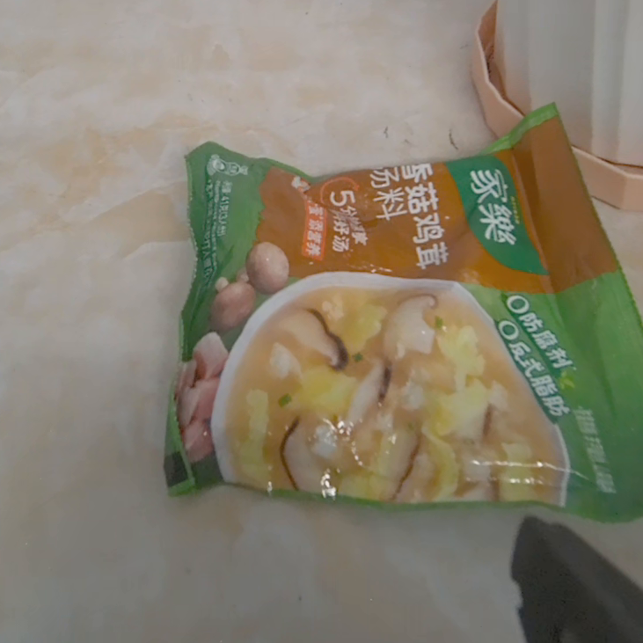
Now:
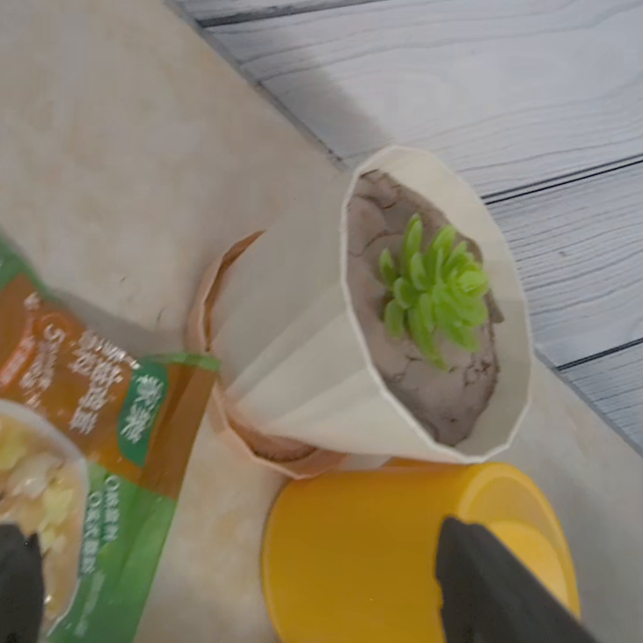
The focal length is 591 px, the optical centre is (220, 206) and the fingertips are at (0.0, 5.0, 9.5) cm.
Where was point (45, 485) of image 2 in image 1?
[431, 332]
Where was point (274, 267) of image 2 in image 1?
out of view
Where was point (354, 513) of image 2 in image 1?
out of view
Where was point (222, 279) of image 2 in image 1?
[495, 50]
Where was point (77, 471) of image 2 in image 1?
[460, 301]
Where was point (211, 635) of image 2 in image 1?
out of view
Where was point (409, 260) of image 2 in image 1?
out of view
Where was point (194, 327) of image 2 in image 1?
[497, 111]
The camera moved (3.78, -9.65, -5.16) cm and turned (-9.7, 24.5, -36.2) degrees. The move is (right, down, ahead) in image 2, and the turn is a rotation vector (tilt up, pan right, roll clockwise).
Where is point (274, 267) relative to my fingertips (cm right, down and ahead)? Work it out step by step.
Match in image 1: out of view, so can't triangulate
Depth ≈ 27.5 cm
Right of the camera = (x - centre x) × depth / focal length = (274 - 220) × 27.5 / 591 = 2.5 cm
Down from the camera = (y - centre y) × depth / focal length = (267 - 206) × 27.5 / 591 = 2.8 cm
From the fingertips = (right, down, depth) - fingertips = (2.5, 2.8, 27.5) - (0.0, 5.0, 9.5) = (2.5, -2.2, 18.0) cm
If I closed now, would that point be between the fingertips? no
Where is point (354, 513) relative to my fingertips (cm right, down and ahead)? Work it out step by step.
Match in image 1: out of view, so can't triangulate
Depth ≈ 28.1 cm
Right of the camera ≈ 6.3 cm
Down from the camera ≈ 13.6 cm
From the fingertips = (right, down, depth) - fingertips = (6.3, 13.6, 28.1) - (0.0, 5.0, 9.5) = (6.3, 8.6, 18.6) cm
If I closed now, would that point be between the fingertips? no
